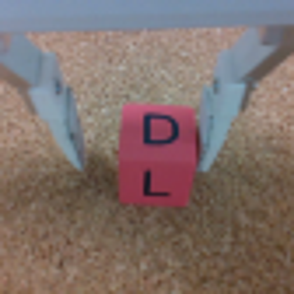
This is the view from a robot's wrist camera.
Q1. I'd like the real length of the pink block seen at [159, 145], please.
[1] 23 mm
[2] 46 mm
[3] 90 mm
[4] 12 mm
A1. [2] 46 mm

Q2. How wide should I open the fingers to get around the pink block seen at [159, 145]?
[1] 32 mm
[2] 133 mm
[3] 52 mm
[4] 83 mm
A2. [1] 32 mm

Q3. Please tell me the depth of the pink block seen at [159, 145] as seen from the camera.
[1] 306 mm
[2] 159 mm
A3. [2] 159 mm

